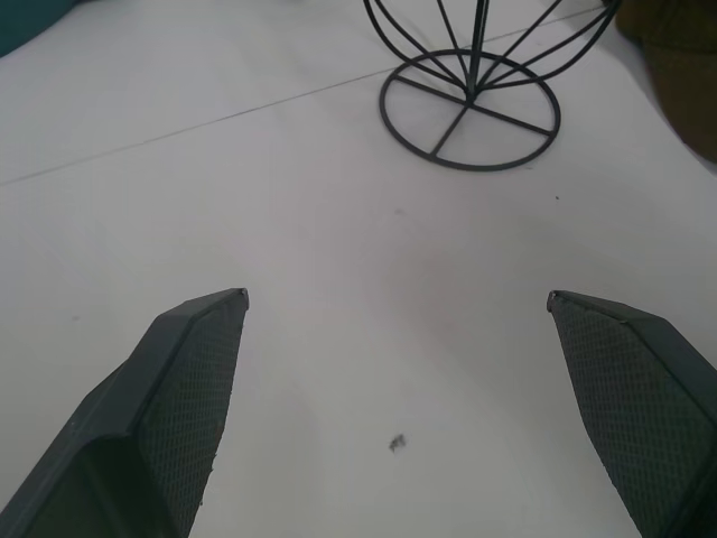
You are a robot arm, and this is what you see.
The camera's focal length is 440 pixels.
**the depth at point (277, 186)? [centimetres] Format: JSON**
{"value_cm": 26.2}

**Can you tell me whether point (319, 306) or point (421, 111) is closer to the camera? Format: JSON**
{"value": "point (319, 306)"}

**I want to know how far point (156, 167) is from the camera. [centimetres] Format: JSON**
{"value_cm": 27.1}

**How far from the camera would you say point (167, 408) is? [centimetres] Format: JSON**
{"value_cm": 6.3}

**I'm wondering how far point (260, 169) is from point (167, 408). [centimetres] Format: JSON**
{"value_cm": 22.5}

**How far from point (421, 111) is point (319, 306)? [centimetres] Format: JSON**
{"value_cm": 15.9}

